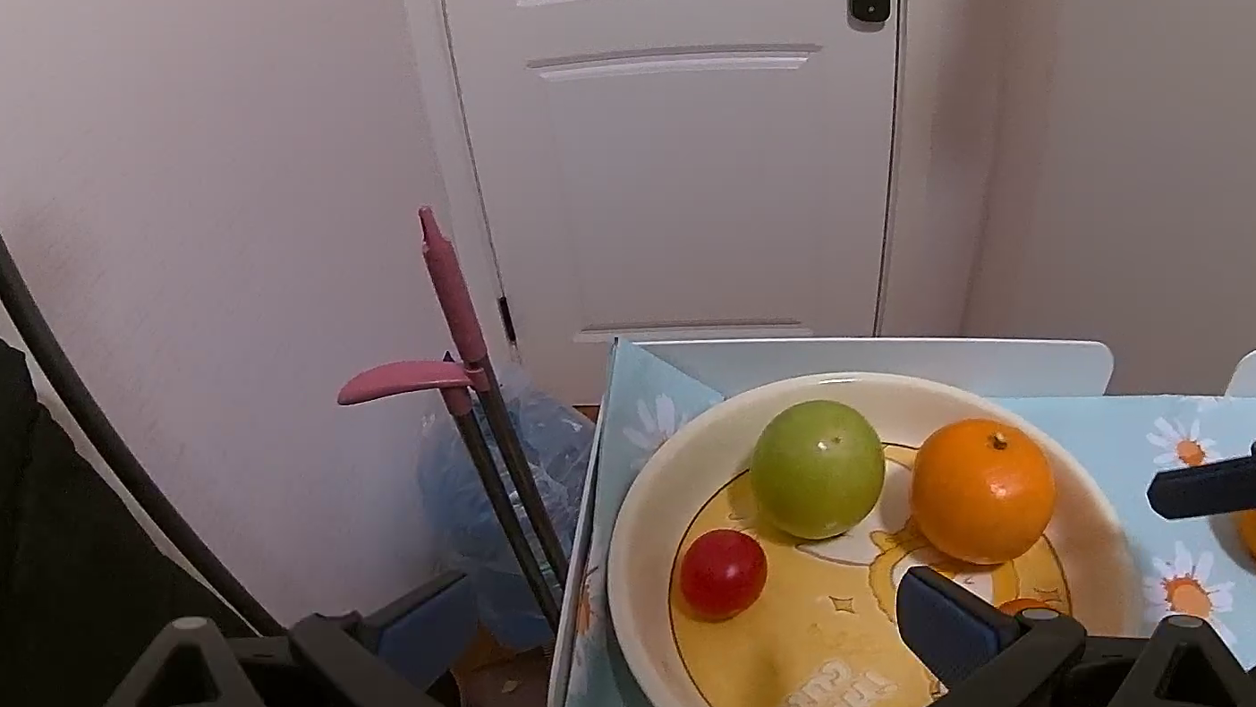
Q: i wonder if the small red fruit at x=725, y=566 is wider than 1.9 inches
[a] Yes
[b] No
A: b
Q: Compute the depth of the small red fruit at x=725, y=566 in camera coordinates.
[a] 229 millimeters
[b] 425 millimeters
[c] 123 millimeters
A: a
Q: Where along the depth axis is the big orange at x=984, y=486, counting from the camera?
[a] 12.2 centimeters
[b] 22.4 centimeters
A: b
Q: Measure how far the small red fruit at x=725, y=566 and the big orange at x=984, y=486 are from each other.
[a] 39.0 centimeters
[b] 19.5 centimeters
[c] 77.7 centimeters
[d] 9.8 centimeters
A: d
